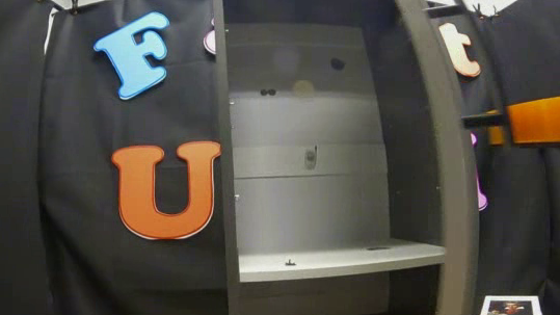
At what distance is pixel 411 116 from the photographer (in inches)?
24.28

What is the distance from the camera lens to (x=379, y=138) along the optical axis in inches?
29.68

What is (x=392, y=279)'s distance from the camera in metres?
0.655

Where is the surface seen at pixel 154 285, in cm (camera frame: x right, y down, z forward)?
(-33.7, 39.0, 79.0)

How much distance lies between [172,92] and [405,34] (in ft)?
2.198

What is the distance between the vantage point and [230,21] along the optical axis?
0.738 metres

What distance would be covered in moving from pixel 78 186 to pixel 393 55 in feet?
2.927

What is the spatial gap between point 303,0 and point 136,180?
676 mm

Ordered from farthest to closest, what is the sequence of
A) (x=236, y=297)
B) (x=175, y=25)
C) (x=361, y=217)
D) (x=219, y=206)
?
1. (x=175, y=25)
2. (x=219, y=206)
3. (x=361, y=217)
4. (x=236, y=297)

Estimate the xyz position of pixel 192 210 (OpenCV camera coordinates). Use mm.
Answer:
(-231, 158, 850)

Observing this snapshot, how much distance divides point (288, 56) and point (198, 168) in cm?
40.9

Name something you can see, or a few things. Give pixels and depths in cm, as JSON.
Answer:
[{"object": "dark cabinet", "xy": [229, 175], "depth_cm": 41.6}]

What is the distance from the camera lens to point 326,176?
0.721 m

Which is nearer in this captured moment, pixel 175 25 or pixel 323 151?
pixel 323 151

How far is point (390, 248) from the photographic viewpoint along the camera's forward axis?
0.532m

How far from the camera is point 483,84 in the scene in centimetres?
113.1

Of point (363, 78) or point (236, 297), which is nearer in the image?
point (236, 297)

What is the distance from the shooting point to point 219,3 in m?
0.474
